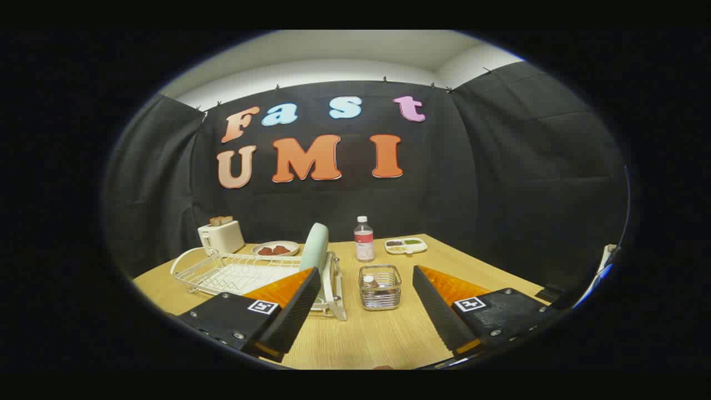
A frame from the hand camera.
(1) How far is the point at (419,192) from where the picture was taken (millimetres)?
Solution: Around 882mm.
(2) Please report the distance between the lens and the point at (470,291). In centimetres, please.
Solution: Around 8.8cm.
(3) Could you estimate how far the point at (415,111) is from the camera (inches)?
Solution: Estimated at 33.1in.
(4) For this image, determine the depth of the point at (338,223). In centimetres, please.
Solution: 87.1cm or so.
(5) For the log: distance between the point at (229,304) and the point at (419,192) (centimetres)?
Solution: Around 91.0cm.
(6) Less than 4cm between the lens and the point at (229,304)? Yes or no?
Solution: no
